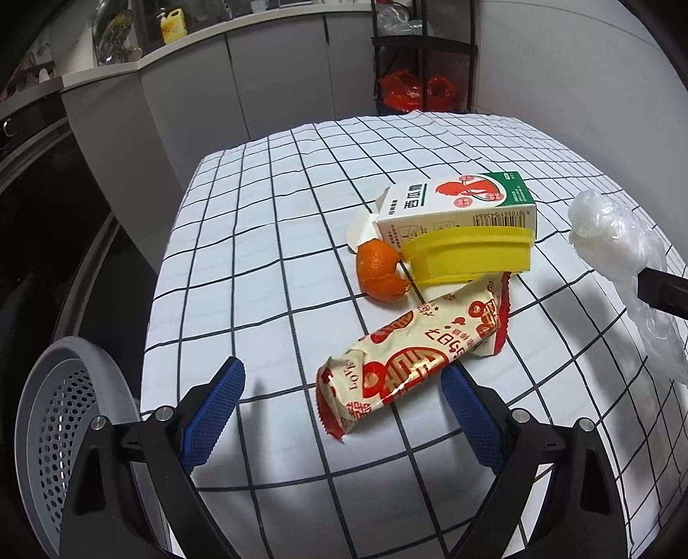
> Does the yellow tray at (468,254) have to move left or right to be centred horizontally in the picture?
left
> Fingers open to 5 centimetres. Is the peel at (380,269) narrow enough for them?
yes
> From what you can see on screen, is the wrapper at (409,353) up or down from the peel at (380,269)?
down
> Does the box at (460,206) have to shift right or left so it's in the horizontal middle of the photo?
left
